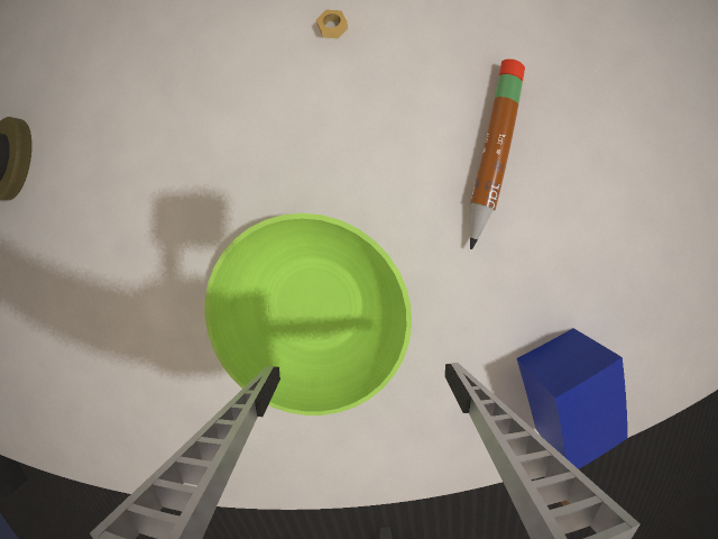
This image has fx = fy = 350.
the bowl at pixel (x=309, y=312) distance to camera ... 23.7 centimeters
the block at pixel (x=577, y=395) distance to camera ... 17.7 centimeters
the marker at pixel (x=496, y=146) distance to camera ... 20.4 centimeters
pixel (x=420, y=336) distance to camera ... 24.1 centimeters
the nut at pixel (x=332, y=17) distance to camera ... 20.4 centimeters
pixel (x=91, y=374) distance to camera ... 25.9 centimeters
